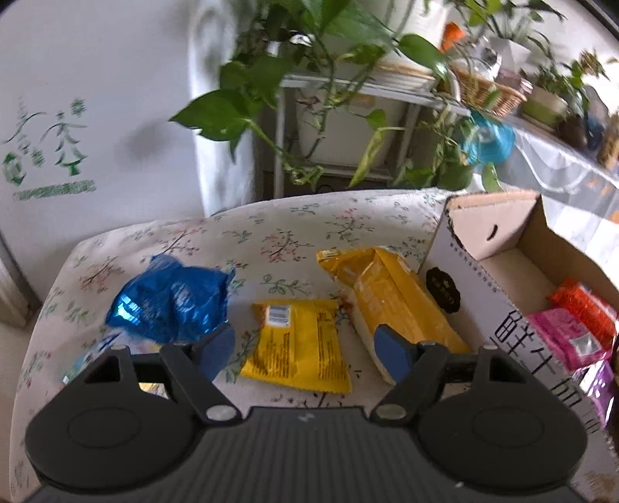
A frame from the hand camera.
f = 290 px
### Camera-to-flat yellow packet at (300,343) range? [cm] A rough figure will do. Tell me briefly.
Around 18 centimeters.

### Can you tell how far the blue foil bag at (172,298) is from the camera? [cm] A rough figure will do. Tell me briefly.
That's 17 centimeters.

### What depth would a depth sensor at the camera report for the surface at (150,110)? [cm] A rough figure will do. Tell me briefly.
The surface at (150,110) sits about 23 centimeters away.

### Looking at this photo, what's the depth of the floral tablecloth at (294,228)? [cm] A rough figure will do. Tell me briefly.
I'd estimate 31 centimeters.

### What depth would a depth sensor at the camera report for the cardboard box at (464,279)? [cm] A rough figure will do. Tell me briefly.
Around 19 centimeters.

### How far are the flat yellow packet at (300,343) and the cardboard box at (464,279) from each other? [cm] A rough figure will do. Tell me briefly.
Around 13 centimeters, point to point.

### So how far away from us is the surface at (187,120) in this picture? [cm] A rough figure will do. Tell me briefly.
Estimated at 20 centimeters.

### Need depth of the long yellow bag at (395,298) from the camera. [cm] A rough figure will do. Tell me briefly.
Estimated at 18 centimeters.

